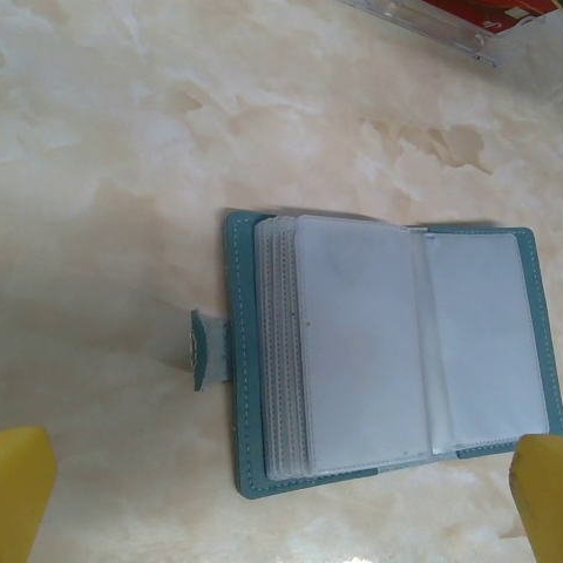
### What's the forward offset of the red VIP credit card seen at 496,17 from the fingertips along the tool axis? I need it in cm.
23.5 cm

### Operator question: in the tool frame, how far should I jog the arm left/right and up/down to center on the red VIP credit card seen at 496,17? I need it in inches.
right: 4.8 in / up: 3.8 in

